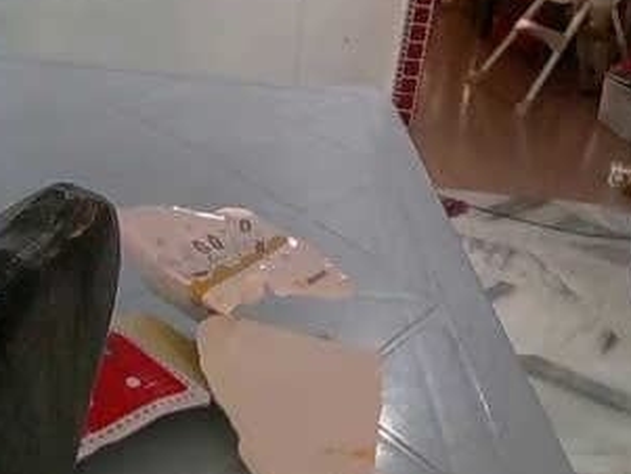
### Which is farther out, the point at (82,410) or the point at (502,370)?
point at (502,370)

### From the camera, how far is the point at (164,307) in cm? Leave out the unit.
40.8

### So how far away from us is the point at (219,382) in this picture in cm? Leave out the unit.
32.9

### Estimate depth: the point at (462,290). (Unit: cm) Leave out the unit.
46.5

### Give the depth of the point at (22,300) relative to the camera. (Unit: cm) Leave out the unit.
7.1

